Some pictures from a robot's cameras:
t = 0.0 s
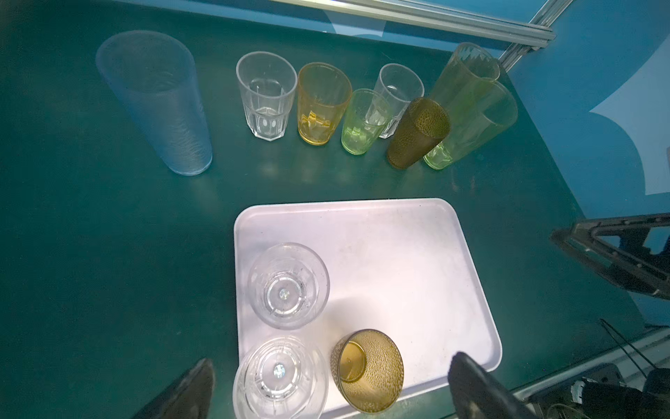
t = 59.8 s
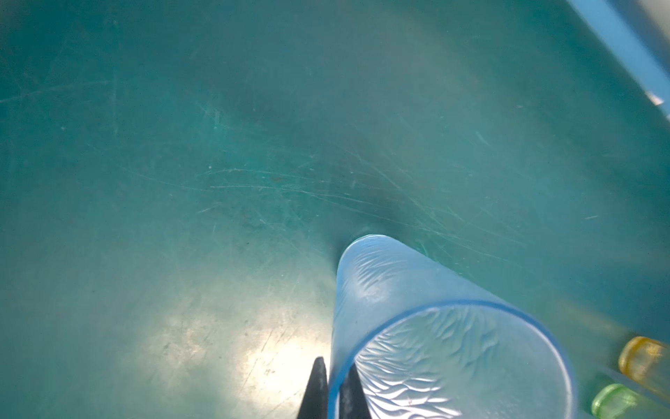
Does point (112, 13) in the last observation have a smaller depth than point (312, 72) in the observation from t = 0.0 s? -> Yes.
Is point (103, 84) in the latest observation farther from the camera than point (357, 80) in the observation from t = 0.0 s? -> No.
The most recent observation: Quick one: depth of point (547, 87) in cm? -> 22.9
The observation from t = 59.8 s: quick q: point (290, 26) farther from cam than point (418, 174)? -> No.
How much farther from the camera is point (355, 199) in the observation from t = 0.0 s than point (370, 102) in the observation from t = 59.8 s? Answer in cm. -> 20.4
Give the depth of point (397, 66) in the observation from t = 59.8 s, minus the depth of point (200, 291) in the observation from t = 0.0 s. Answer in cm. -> -10.1
